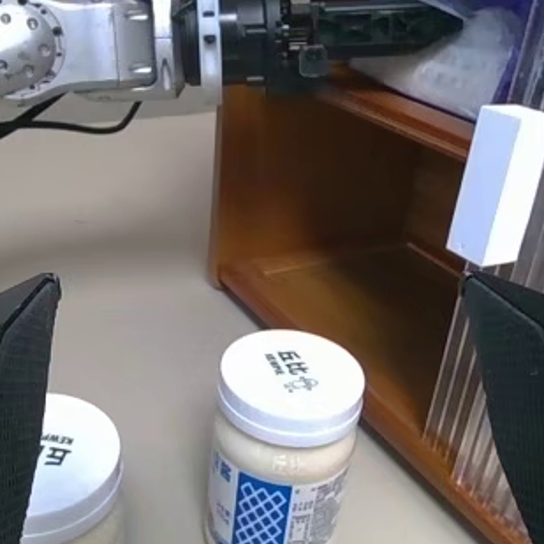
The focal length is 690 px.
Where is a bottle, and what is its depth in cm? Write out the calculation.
Pixel: (291, 388)
Edge pixels: (213, 452), (348, 466)
Size in the image = √((348 − 213)² + (466 − 452)²) = 136 px
Real size ≈ 5.0 cm
Distance = focal length × real size / size in the image = 690 × 5.0 / 136 = 25.4 cm
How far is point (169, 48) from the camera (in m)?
0.32
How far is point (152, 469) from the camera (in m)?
0.33
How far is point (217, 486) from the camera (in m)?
0.27
